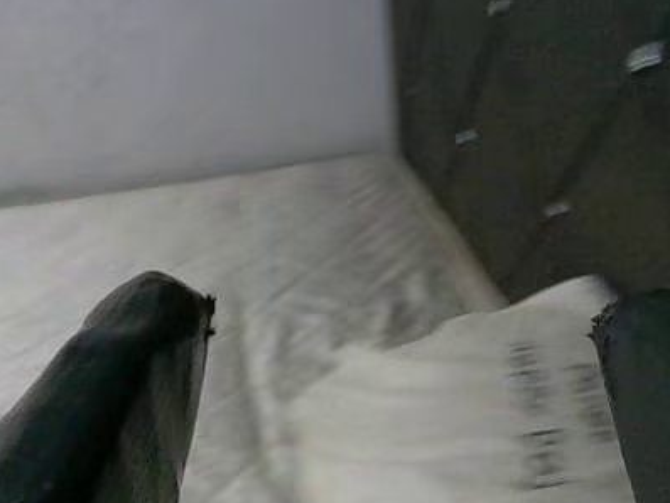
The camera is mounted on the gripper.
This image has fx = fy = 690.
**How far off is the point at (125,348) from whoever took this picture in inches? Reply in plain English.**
The estimated depth of the point at (125,348) from the camera is 3.0 inches.

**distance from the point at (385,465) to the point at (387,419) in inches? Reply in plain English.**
The Euclidean distance from the point at (385,465) to the point at (387,419) measures 1.9 inches.

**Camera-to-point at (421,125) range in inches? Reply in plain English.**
The z-distance from the camera to the point at (421,125) is 44.0 inches.

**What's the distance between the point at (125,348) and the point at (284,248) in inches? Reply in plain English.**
The real-world distance between the point at (125,348) and the point at (284,248) is approximately 37.9 inches.

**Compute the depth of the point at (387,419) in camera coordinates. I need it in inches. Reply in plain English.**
Measured from the camera, the point at (387,419) is 19.0 inches away.

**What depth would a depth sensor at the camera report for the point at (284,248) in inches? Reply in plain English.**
In camera coordinates, the point at (284,248) has a depth of 40.9 inches.

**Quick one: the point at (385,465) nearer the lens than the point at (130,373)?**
No.

